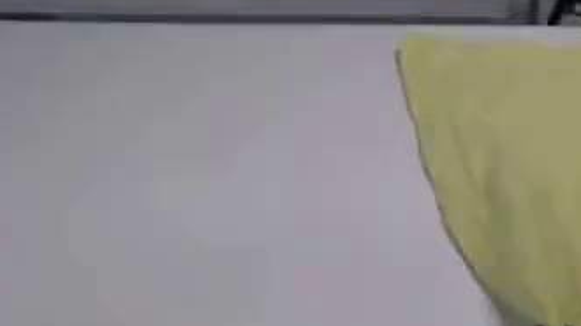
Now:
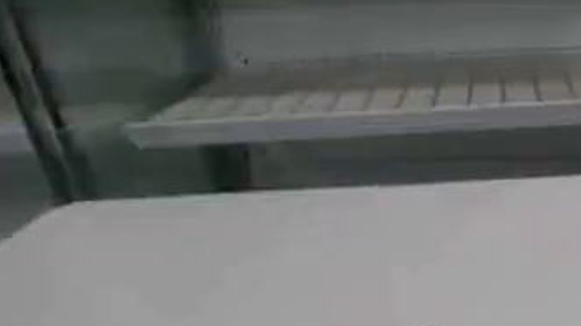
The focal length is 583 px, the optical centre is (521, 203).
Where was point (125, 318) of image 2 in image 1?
out of view
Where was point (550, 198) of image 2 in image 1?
[343, 36]
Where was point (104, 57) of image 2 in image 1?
out of view
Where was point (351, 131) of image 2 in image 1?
[174, 8]
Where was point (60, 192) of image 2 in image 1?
out of view
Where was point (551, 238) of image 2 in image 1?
[335, 58]
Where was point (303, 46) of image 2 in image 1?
out of view
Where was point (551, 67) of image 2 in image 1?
out of view
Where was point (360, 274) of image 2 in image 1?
[158, 71]
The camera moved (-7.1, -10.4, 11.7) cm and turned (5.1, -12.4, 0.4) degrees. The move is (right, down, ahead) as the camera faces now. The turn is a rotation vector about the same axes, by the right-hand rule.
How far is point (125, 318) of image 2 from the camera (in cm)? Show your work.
Same point in image 1: out of view, so can't triangulate
Estimated depth ≈ 34.7 cm
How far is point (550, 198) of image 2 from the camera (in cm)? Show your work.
Same point in image 1: (343, 36)
Lens distortion: small
Without the rotation = (343, 36) rotated by (-5.1, 12.4, -0.4) degrees = (476, 97)
Disparity in y = 97 - 198 = -101 px
Pixels from centre = 97 - 203 = -106 px
Depth = (focal length · move down - pixels from centre · move ahead) / disparity = (583 · (-10.4) - (-106) · 11.7) / (-101) = (-6063.2 - (-1240.2)) / (-101) = -4823 / (-101) = 47.8 cm
